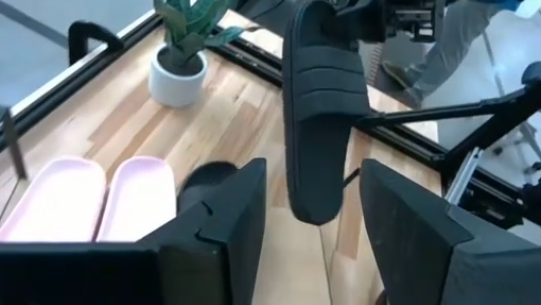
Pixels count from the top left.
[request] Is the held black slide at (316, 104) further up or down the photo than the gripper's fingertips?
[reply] up
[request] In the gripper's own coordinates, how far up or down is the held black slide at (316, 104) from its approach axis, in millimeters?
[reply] 52 down
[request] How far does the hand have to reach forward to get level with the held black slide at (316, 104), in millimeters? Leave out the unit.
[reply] 235
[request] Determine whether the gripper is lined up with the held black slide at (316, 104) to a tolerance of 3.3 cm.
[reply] no
